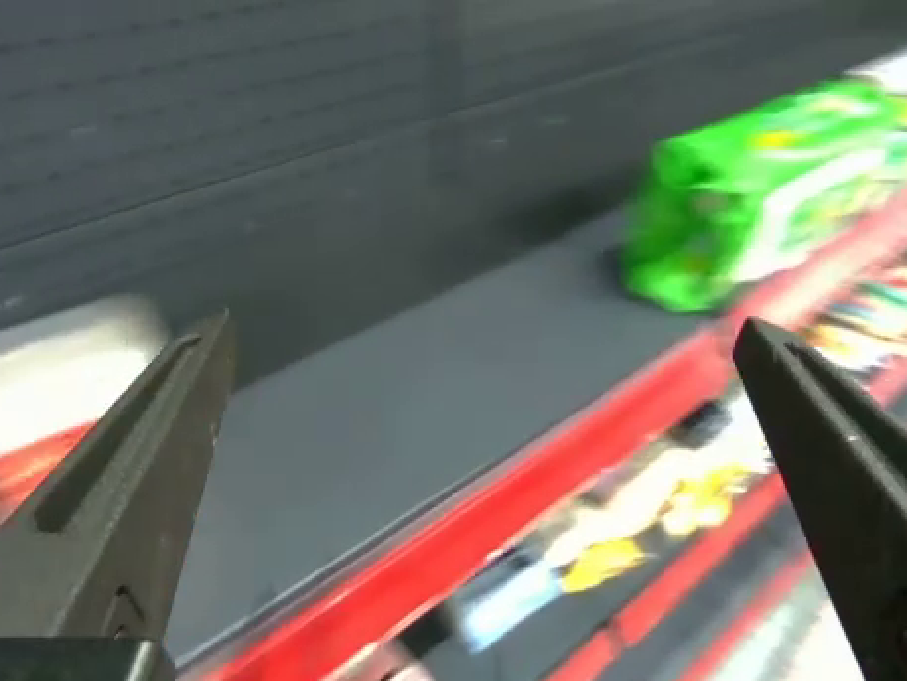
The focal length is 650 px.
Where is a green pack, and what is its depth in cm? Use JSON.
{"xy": [756, 186], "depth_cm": 38.1}
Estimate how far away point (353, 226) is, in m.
0.541
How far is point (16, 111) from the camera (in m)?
0.425
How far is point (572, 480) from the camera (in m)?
0.377
